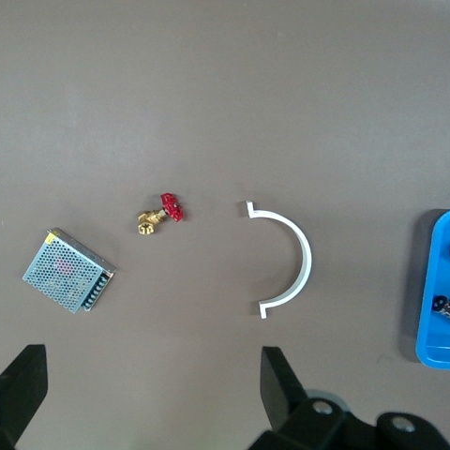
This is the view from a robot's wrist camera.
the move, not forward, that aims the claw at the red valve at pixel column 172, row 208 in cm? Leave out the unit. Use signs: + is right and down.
0.3, -5.8
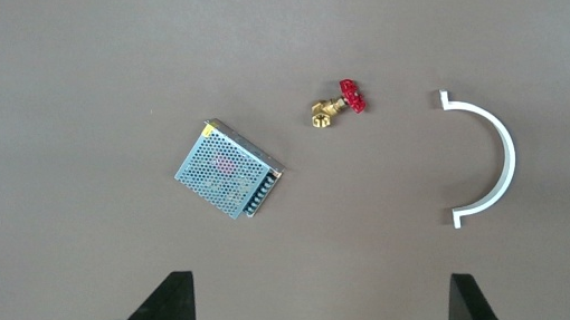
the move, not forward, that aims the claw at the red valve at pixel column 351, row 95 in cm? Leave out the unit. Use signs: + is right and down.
1.3, -7.7
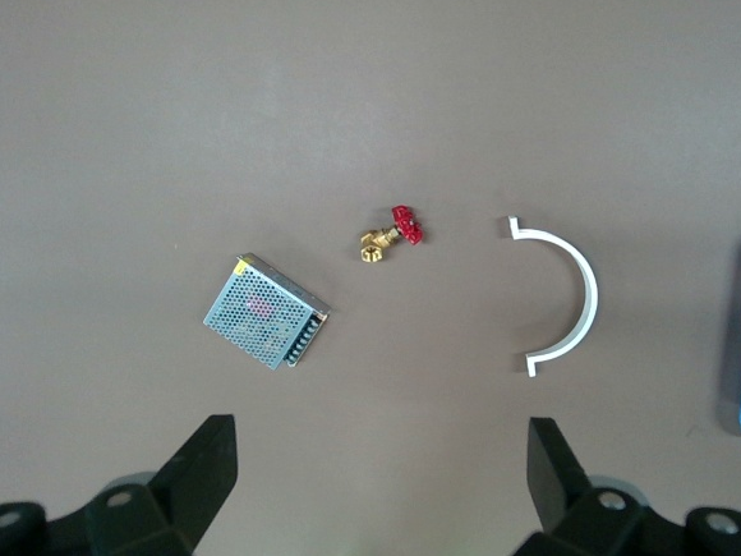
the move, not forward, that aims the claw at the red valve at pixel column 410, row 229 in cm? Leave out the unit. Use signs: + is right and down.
0.7, -5.8
